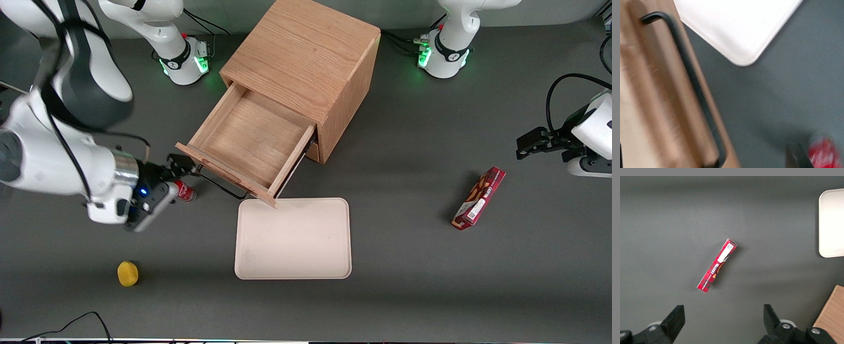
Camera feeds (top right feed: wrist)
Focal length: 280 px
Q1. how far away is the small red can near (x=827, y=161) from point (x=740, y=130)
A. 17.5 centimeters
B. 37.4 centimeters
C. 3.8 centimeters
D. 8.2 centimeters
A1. A

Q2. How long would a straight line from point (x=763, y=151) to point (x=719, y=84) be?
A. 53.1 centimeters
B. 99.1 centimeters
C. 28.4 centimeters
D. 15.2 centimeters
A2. D

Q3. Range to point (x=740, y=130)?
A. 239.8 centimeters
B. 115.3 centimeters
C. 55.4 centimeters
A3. C

